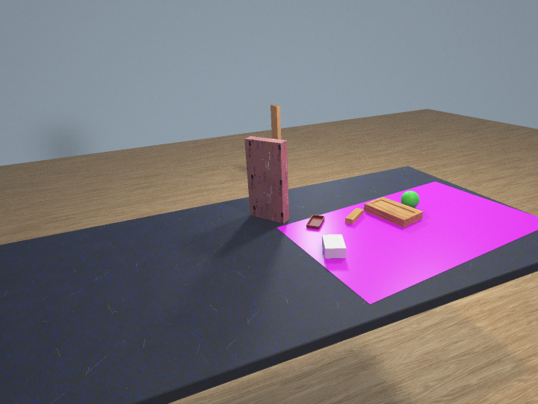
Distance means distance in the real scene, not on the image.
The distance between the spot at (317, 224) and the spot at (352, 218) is 4.2 inches.
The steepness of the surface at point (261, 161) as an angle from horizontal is 90 degrees.
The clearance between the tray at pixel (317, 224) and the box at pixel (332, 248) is 3.4 inches.
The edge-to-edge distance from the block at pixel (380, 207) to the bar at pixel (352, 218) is 0.8 inches.
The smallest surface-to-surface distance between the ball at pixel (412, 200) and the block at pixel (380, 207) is 0.3 inches.
